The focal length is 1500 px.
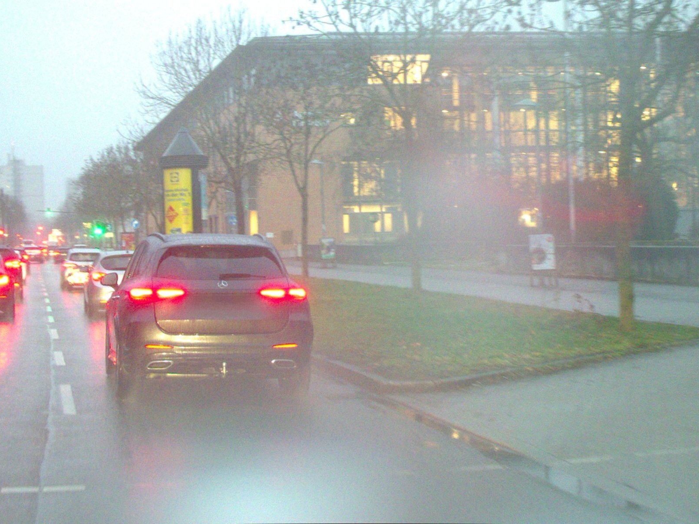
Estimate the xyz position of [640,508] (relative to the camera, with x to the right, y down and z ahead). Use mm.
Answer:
(1721, 1451, 8848)

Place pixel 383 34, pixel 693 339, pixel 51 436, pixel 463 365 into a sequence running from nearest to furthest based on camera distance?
pixel 51 436 → pixel 463 365 → pixel 693 339 → pixel 383 34

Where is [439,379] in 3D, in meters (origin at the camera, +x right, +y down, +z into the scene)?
(0.91, 1.19, 15.18)

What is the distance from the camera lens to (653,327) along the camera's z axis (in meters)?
22.4

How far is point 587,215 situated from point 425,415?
42.5 metres

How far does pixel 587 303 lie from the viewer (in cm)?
2151

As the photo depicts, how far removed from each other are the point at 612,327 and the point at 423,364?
5625 mm

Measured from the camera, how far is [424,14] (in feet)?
106

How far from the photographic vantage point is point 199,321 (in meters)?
13.5

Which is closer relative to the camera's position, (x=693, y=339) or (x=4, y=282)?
(x=693, y=339)

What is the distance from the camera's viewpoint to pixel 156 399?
13.3 m

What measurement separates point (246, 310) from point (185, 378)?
82 centimetres

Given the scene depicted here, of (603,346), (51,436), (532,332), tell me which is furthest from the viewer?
(532,332)

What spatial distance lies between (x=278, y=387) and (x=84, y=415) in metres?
1.73

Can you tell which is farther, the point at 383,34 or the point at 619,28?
the point at 383,34

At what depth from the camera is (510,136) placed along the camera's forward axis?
2472 inches

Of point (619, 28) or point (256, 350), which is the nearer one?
point (256, 350)

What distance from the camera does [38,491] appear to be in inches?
371

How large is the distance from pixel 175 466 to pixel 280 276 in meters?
1.93

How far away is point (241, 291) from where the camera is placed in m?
13.5

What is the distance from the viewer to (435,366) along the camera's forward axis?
16781mm

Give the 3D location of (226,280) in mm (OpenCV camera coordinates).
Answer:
(-1109, 164, 13464)

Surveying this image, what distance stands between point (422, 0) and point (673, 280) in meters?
9.16
